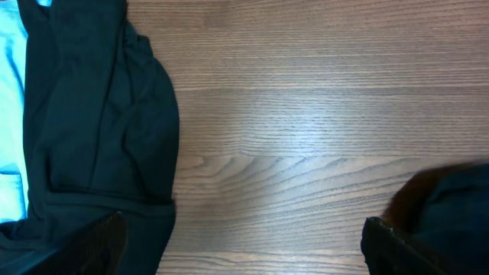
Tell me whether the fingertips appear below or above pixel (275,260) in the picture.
above
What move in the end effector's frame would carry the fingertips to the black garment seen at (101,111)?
17.1 centimeters to the left, 2.8 centimeters down and 20.6 centimeters forward
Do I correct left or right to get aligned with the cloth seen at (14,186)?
left
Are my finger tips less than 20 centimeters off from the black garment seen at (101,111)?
nope
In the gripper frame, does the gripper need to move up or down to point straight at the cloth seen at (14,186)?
down
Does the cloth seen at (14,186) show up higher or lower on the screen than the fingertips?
higher
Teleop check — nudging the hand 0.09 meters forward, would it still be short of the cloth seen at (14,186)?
yep
